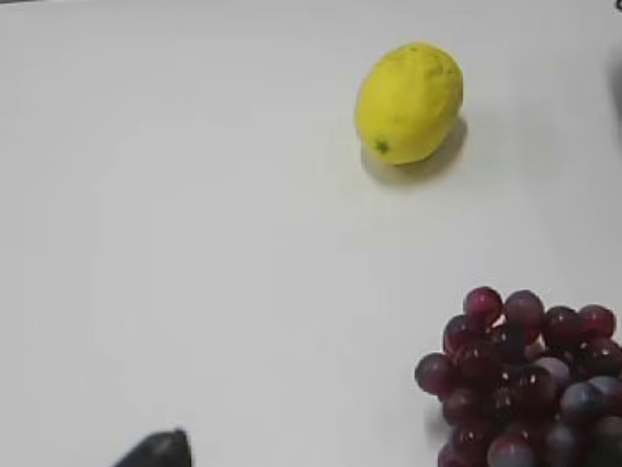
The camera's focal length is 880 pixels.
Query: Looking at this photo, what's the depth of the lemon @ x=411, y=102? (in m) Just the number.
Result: 0.46
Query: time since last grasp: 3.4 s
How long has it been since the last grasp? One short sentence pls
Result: It has been 3.4 s since the last grasp.
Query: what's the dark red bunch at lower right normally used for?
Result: eating or making wine
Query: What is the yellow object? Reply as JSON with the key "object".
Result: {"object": "lemon"}
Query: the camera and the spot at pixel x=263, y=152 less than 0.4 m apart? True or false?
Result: False
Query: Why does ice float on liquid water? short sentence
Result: Ice is less dense than liquid water.
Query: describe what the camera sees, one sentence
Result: A lemon and a bunch of dark red grapes are on a plain white surface, with a dark object just poking in at the bottom edge.
